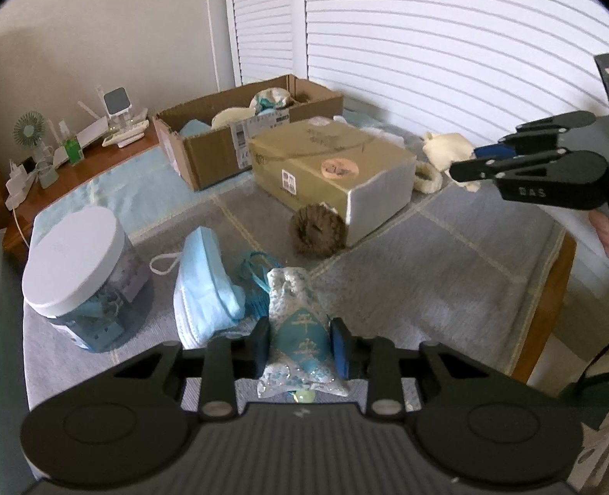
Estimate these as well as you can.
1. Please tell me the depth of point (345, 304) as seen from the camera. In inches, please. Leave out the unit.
7.9
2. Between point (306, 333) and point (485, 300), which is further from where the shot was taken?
point (485, 300)
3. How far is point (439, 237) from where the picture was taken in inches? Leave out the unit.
9.7
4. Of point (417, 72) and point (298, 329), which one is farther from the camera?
point (417, 72)
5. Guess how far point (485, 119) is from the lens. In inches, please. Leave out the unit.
12.0
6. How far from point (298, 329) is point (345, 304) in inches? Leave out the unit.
3.0
